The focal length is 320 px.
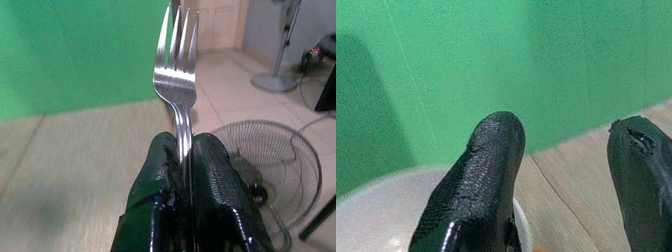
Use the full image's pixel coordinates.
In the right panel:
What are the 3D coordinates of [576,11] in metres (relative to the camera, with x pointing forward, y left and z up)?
(0.331, -0.077, 0.122)

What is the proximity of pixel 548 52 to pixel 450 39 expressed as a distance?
0.104 meters

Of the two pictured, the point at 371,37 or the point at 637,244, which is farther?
the point at 371,37

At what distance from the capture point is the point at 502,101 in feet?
1.156

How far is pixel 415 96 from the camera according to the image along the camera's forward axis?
1.054 ft

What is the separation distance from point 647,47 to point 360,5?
1.038 ft

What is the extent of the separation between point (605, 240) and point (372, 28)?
0.899ft

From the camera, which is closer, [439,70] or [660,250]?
[660,250]

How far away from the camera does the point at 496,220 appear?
0.203 ft

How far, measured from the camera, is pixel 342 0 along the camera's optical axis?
267 millimetres

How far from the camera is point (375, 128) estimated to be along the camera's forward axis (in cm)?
32.3

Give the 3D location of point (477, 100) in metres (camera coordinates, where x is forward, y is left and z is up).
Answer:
(0.343, 0.027, 0.027)

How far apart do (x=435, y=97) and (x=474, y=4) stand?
9.8 cm

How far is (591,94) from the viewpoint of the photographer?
386mm

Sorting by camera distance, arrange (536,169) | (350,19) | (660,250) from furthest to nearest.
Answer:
(536,169), (350,19), (660,250)

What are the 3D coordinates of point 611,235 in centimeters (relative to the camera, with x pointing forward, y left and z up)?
(28.7, -9.7, -9.9)

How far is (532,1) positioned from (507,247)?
0.932ft

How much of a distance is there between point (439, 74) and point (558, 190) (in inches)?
6.79

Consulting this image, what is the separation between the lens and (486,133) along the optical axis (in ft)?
0.254

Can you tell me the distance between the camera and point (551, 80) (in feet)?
1.177

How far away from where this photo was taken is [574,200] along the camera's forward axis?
13.05 inches

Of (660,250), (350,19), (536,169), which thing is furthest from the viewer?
(536,169)
